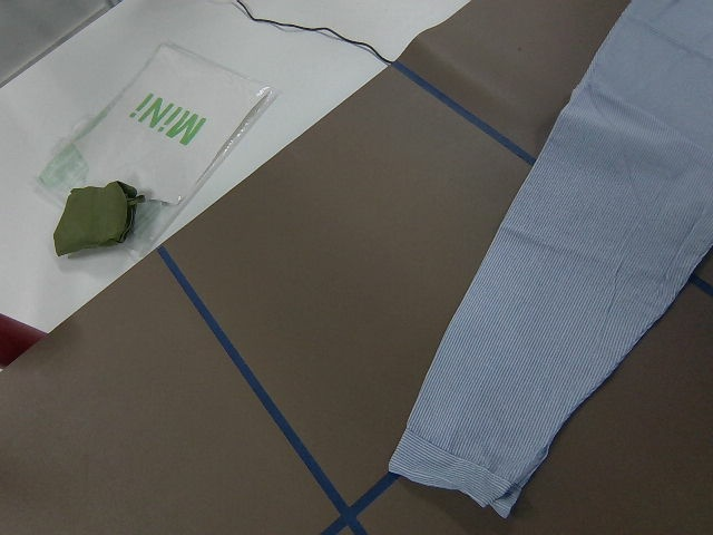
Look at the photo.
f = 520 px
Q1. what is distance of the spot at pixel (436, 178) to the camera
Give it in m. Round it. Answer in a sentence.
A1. The spot at pixel (436, 178) lies at roughly 0.62 m from the camera.

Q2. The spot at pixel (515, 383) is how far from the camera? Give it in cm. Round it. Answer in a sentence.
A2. From where the picture was taken, the spot at pixel (515, 383) is about 50 cm away.

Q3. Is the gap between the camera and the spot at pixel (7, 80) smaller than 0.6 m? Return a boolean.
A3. false

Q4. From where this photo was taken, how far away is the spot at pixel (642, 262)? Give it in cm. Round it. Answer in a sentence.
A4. The spot at pixel (642, 262) appears at a camera distance of 52 cm.

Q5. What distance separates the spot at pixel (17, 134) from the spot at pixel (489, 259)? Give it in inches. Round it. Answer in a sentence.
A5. Measured in 3D, the distance from the spot at pixel (17, 134) to the spot at pixel (489, 259) is 36 in.

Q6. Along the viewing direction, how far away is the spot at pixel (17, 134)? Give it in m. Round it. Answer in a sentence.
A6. From the lens, the spot at pixel (17, 134) is about 0.97 m away.

